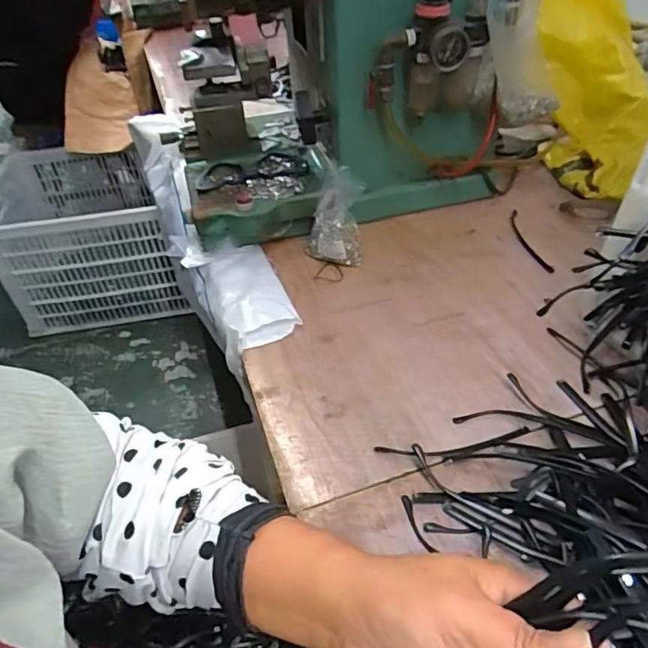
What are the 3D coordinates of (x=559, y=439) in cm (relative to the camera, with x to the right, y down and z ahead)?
(21.2, 10.4, 48.4)

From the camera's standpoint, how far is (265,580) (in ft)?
0.874

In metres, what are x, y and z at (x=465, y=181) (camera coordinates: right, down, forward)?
(0.198, -0.200, 0.754)

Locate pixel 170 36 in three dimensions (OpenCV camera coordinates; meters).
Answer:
(-0.421, -0.789, 1.476)

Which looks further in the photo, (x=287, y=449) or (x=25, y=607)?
(x=287, y=449)

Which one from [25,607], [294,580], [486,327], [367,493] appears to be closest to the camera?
[25,607]

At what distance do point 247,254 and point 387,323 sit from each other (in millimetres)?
220

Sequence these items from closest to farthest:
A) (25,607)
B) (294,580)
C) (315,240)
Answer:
1. (25,607)
2. (294,580)
3. (315,240)

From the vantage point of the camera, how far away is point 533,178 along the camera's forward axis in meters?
0.817

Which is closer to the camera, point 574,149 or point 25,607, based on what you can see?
point 25,607

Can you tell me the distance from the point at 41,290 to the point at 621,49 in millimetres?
1556

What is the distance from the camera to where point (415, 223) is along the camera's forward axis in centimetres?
74.7

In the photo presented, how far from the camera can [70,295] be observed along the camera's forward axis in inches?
64.51

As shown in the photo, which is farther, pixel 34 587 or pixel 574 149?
pixel 574 149

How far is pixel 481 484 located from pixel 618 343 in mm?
215

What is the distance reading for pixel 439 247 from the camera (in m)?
0.705

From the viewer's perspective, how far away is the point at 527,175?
0.819 meters

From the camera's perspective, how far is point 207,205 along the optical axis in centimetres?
69.3

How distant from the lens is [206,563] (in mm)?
286

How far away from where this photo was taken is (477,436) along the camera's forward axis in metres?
0.487

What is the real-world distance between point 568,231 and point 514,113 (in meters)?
0.182

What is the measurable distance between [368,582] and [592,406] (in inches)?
13.97

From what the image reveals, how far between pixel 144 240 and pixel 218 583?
1364 mm
